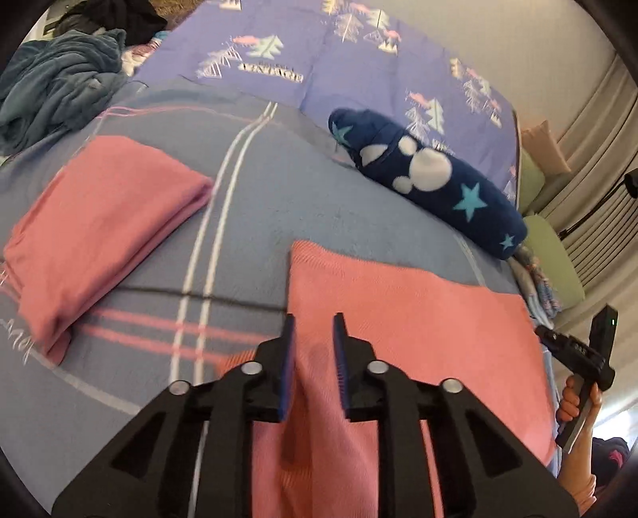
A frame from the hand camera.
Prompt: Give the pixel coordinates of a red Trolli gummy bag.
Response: I don't see the red Trolli gummy bag anywhere in the frame.

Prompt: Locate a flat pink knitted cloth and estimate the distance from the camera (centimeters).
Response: 399,319, 15.9 centimeters

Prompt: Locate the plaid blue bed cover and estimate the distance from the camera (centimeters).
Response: 279,191, 20.8 centimeters

